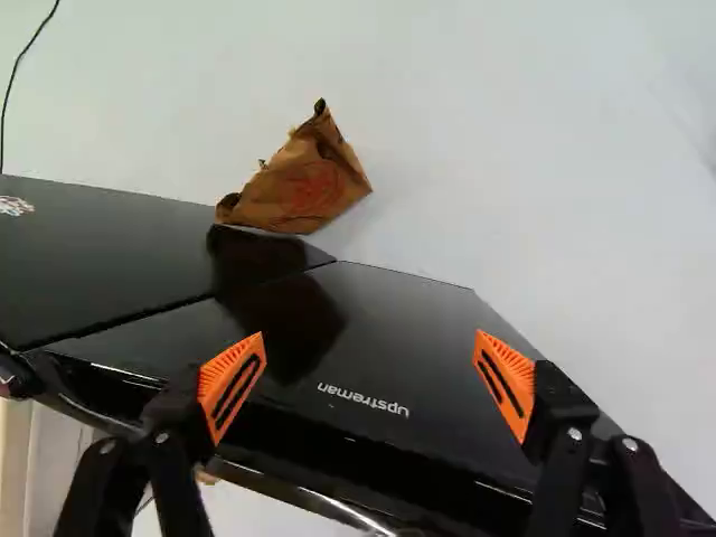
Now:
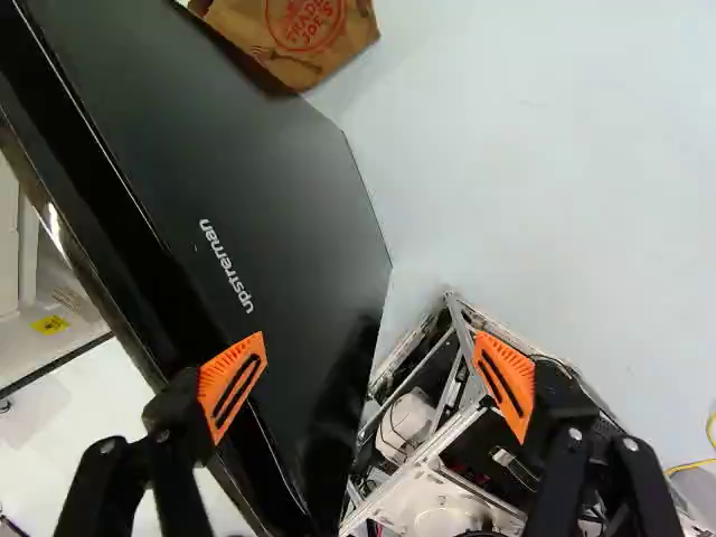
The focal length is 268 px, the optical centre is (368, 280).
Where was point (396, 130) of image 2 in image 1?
[392, 258]
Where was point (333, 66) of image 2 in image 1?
[334, 215]
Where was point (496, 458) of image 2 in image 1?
out of view
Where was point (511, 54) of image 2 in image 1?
[484, 196]
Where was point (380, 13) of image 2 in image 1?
[372, 173]
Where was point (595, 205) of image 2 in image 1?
[584, 314]
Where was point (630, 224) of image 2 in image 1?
[622, 330]
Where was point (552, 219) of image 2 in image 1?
[545, 329]
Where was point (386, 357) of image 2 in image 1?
hidden
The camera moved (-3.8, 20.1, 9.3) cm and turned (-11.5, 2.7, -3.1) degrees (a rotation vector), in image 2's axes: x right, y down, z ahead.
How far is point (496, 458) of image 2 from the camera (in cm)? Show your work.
Match in image 1: out of view, so can't triangulate
Estimated depth ~ 48.9 cm
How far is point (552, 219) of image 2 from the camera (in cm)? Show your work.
Match in image 1: (545, 329)
Lens distortion: small
Without the rotation = (545, 329) rotated by (11.5, -2.7, 3.1) degrees = (523, 283)
Parallax in y = 283 - 219 = 64 px
Pixels from centre = 283 - 280 = 3 px
Depth = (focal length * move down - pixels from centre * move ahead) / parallax = (268 * 20.1 - 3 * 9.3) / 64 = (5386.8 - 27.9) / 64 = 5358.9 / 64 = 83.7 cm
